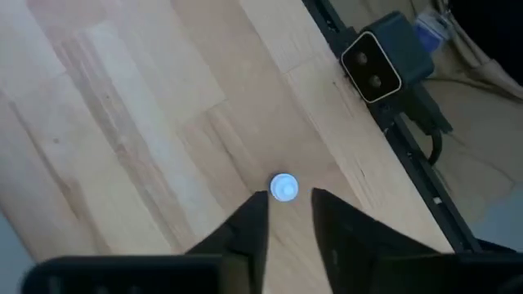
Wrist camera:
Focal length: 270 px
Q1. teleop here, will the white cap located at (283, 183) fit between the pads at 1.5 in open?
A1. Yes

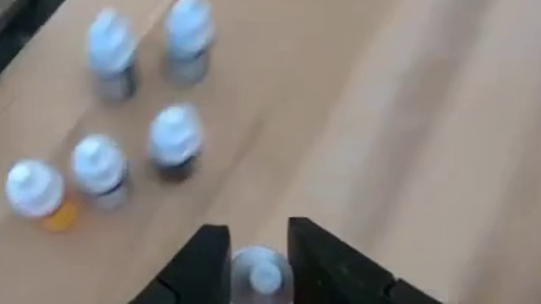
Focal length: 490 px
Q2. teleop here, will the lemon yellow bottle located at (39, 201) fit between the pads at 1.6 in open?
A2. Yes

